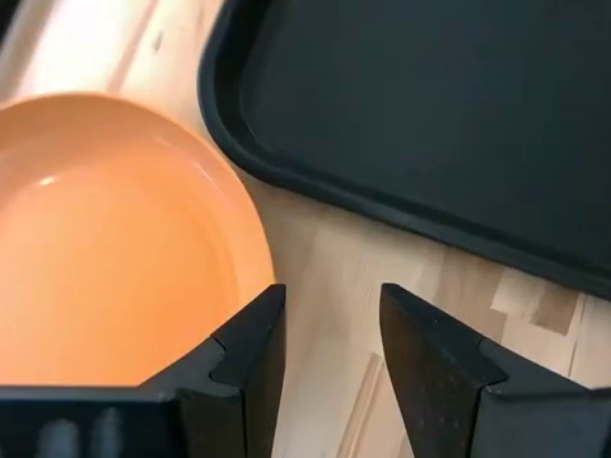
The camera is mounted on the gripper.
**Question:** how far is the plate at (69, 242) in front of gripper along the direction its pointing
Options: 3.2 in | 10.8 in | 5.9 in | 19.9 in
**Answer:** 5.9 in

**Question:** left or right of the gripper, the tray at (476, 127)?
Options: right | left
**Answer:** right

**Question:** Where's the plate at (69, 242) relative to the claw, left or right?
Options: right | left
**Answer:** left

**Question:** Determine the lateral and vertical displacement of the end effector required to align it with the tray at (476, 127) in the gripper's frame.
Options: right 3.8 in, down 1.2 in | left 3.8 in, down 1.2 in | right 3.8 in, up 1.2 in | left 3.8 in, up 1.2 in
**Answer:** right 3.8 in, up 1.2 in

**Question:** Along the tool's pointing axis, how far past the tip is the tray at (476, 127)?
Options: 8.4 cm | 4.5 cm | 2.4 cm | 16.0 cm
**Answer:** 16.0 cm

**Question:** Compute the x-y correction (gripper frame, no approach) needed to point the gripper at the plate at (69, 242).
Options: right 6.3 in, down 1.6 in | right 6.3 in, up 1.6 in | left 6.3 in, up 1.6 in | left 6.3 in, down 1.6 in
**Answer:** left 6.3 in, down 1.6 in

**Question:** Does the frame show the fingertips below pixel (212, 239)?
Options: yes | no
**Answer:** yes

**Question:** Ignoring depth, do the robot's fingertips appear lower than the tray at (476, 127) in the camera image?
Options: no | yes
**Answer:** yes

